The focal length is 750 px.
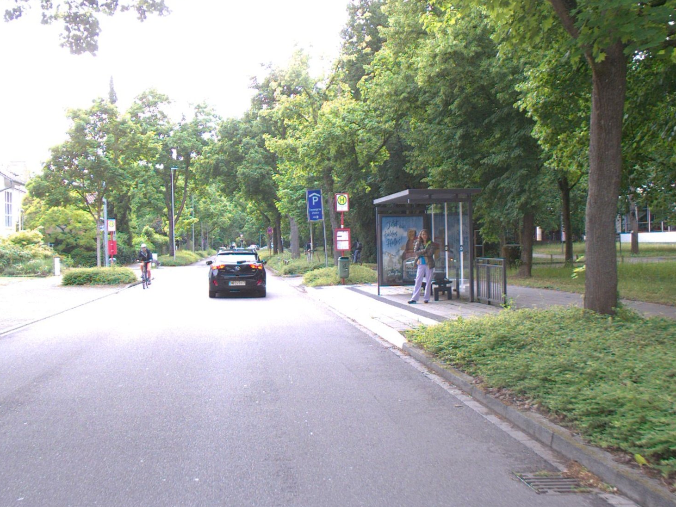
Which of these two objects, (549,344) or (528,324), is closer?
(549,344)

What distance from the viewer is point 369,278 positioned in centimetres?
2688

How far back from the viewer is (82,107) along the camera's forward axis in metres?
33.9

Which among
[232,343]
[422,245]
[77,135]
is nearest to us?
[232,343]

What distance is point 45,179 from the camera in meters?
32.7

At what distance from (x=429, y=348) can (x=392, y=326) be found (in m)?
2.18

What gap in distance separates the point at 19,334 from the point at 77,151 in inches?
826

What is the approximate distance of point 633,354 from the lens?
6.40 m

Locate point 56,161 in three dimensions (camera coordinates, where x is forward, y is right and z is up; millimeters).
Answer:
(32660, -12458, 3898)

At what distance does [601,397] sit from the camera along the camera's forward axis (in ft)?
18.7

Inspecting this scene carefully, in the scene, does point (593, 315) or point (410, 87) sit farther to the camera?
point (410, 87)

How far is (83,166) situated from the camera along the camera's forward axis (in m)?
31.5

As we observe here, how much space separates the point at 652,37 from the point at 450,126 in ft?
59.4

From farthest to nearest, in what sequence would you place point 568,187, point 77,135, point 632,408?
point 77,135, point 568,187, point 632,408

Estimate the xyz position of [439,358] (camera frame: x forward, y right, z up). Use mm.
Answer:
(9529, 1283, -1263)

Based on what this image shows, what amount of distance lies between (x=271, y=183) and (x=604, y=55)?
41977 mm

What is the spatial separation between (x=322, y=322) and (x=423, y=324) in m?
3.65

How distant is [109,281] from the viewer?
31.9 metres

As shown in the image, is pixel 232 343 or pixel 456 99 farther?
pixel 456 99

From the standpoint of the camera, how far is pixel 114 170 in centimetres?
3254

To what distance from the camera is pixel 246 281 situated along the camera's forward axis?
22.3 metres

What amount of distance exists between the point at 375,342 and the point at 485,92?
1580 cm

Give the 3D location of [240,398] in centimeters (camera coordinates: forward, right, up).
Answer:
(761, -99, -141)
